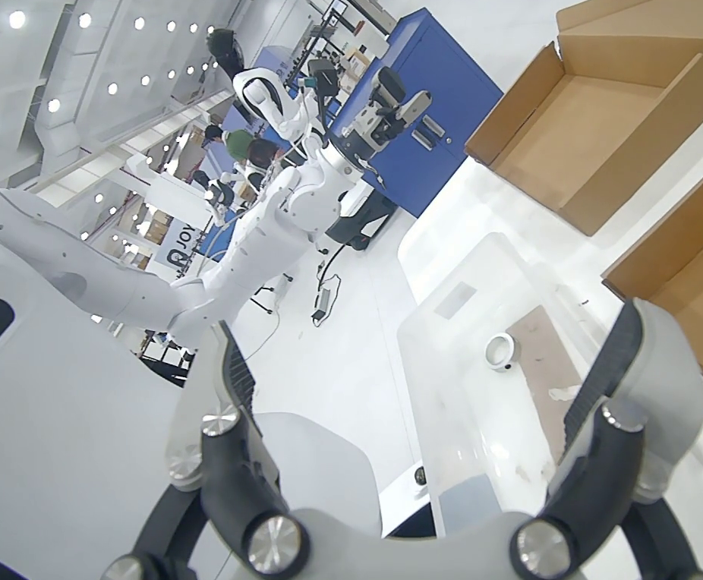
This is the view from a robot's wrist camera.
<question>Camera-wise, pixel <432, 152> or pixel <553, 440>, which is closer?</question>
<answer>Pixel <553, 440>.</answer>
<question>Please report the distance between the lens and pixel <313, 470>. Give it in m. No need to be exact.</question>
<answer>0.4 m.</answer>
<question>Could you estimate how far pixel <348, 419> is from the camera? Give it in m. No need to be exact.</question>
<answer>2.1 m.</answer>
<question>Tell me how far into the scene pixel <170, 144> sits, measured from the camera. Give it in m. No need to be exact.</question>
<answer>6.5 m.</answer>
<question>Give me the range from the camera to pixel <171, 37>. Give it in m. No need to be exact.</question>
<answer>6.1 m.</answer>
